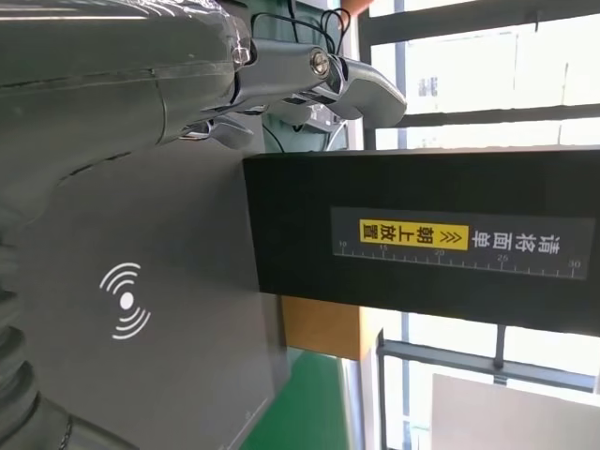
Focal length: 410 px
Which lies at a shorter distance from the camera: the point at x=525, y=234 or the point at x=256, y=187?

The point at x=525, y=234.

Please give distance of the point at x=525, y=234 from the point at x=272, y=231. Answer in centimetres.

22.8 centimeters.

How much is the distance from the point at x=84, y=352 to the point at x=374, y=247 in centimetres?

24.4 centimeters.

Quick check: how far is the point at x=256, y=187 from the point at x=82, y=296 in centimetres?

20.2 centimeters.

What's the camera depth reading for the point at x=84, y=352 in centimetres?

25.1 centimeters.

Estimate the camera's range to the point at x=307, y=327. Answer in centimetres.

51.3 centimeters.

